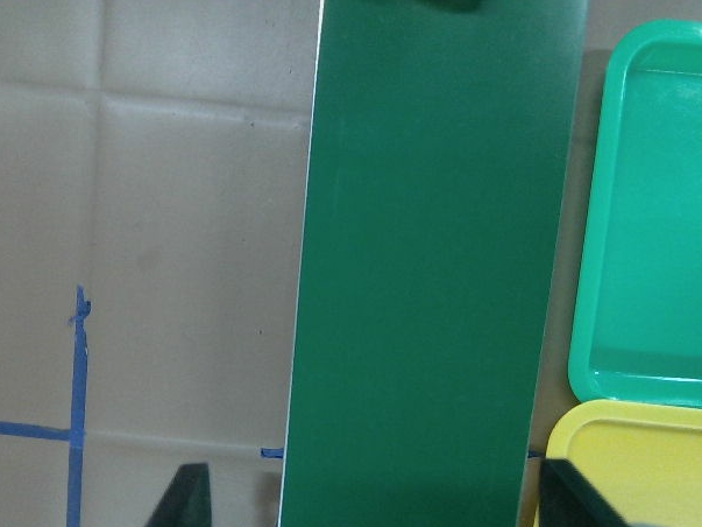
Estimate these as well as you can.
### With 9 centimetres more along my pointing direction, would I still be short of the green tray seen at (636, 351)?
yep

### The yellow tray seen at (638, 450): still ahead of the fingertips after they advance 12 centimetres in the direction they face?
yep

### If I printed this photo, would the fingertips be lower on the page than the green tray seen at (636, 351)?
yep

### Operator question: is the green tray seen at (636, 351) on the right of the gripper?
yep

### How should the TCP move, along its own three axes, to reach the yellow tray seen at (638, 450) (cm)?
right by 21.8 centimetres, then down by 9.3 centimetres, then forward by 23.5 centimetres

